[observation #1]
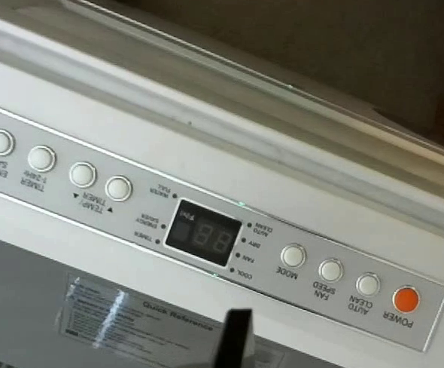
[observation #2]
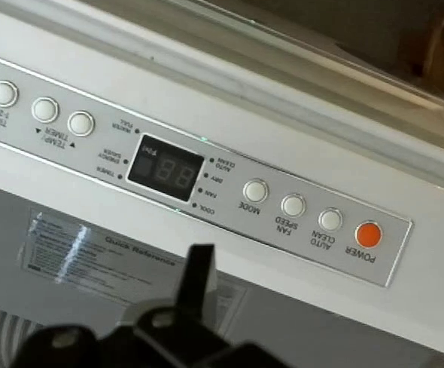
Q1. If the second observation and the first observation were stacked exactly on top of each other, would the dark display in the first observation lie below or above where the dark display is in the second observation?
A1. Below

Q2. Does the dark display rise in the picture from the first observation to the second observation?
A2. Yes

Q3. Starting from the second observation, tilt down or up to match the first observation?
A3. Up

